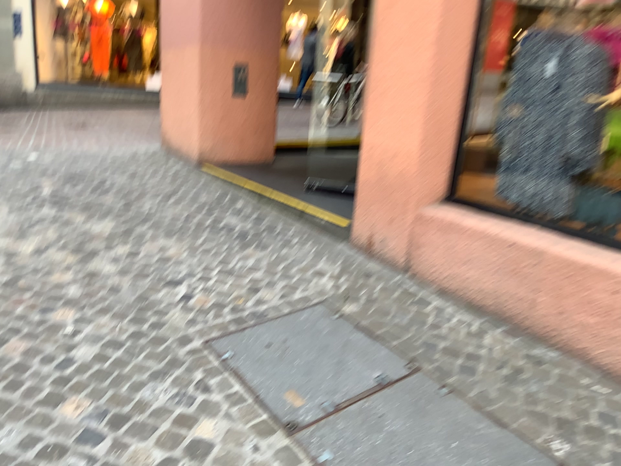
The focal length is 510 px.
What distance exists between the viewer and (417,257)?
3104 mm

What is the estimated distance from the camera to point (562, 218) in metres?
3.10

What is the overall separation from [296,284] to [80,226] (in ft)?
5.45

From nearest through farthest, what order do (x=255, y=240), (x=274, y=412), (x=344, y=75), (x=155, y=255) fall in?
(x=274, y=412)
(x=155, y=255)
(x=255, y=240)
(x=344, y=75)

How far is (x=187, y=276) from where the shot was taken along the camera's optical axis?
294 cm

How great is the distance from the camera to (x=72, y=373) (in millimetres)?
2109

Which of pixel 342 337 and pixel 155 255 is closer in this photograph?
pixel 342 337

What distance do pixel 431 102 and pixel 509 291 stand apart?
3.62ft

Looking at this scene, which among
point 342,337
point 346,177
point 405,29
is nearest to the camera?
point 342,337

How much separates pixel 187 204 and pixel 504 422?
286cm

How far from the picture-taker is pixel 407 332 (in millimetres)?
2516

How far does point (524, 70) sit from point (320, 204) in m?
1.69

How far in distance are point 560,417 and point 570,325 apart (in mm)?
544

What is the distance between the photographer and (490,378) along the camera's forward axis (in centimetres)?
220

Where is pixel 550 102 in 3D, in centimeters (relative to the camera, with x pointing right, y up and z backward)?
(140, 75, -293)

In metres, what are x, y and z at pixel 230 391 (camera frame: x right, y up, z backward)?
(-0.30, -0.63, -2.06)

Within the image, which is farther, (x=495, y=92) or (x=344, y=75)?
(x=344, y=75)

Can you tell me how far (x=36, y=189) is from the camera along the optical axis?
165 inches

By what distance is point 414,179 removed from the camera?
118 inches

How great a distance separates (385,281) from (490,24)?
1.58m

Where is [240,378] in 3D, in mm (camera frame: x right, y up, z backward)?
(-270, -600, -2125)

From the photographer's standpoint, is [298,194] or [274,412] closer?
[274,412]

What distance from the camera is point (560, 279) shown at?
240cm
